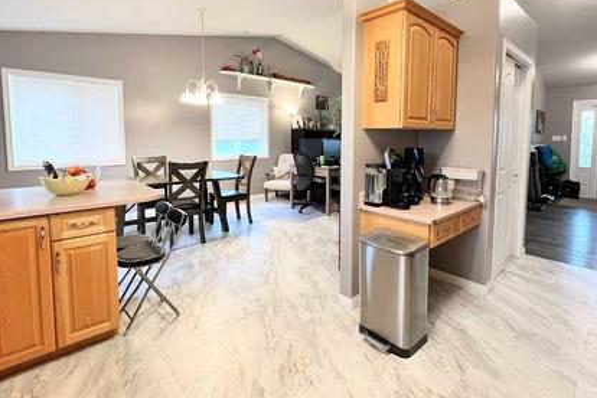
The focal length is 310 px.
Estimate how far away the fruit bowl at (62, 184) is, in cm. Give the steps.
Endpoints: (40, 181), (91, 179)
Real span: about 32.6 cm
Span in the image = sqrt((91 - 40)^2 + (181 - 179)^2) = 51 px
Distance = focal length * real span / span in the image = 310 * 32.6 / 51 = 198.2 cm
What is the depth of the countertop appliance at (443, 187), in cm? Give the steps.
Endpoints: (441, 174), (441, 204)
Real span: about 23.8 cm
Span in the image = 204 - 174 = 30 px
Distance = focal length * real span / span in the image = 310 * 23.8 / 30 = 245.9 cm
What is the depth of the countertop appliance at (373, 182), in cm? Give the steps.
Endpoints: (375, 163), (375, 206)
Real span: about 30.6 cm
Span in the image = 206 - 163 = 43 px
Distance = focal length * real span / span in the image = 310 * 30.6 / 43 = 220.6 cm
